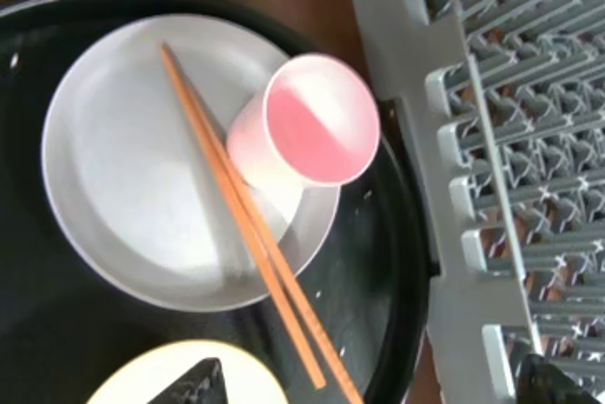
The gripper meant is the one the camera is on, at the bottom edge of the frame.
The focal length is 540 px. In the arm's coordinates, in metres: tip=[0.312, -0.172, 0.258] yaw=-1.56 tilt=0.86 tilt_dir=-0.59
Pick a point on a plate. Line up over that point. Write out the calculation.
Plate: pixel (135, 199)
Where the gripper would land: (116, 331)
Offset right in the picture ≈ 0.002 m
Offset up in the picture ≈ 0.078 m
Picture right, in the arm's axes = (cos(yaw), sin(yaw)) = (cos(-1.56), sin(-1.56)) = (0.011, -1.000)
Picture up, in the arm's axes = (-sin(yaw), cos(yaw)) = (1.000, 0.011)
Move = offset right × picture right + offset up × picture up = 0.002 × (0.011, -1.000) + 0.078 × (1.000, 0.011) = (0.078, -0.001) m
Goal = tip + move = (0.312, -0.172) + (0.078, -0.001) = (0.390, -0.173) m
Length of the move = √(0.078² + (-0.001)²) = 0.078 m
Already lined up (within 0.02 m)? 0.078 ≥ 0.02, so no
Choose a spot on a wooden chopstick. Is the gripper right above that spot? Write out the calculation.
Wooden chopstick: pixel (235, 199)
Where the gripper would land: (116, 331)
Offset right in the picture ≈ 0.059 m
Offset up in the picture ≈ 0.082 m
Picture right, in the arm's axes = (cos(yaw), sin(yaw)) = (cos(-1.56), sin(-1.56)) = (0.011, -1.000)
Picture up, in the arm's axes = (-sin(yaw), cos(yaw)) = (1.000, 0.011)
Move = offset right × picture right + offset up × picture up = 0.059 × (0.011, -1.000) + 0.082 × (1.000, 0.011) = (0.083, -0.058) m
Goal = tip + move = (0.312, -0.172) + (0.083, -0.058) = (0.395, -0.230) m
Length of the move = √(0.083² + (-0.058)²) = 0.101 m
Lined up (within 0.02 m)? 0.101 ≥ 0.02, so no
